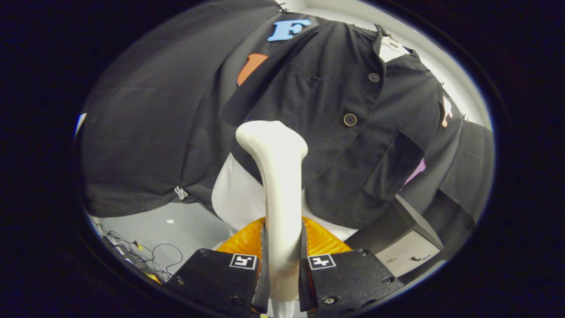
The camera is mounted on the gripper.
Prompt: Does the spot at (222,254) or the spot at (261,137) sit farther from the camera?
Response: the spot at (261,137)

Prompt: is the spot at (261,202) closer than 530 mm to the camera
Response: yep

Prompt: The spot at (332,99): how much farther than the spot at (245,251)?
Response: approx. 125 mm

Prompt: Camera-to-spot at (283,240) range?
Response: approx. 104 mm

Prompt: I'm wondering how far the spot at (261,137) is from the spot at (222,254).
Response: approx. 125 mm

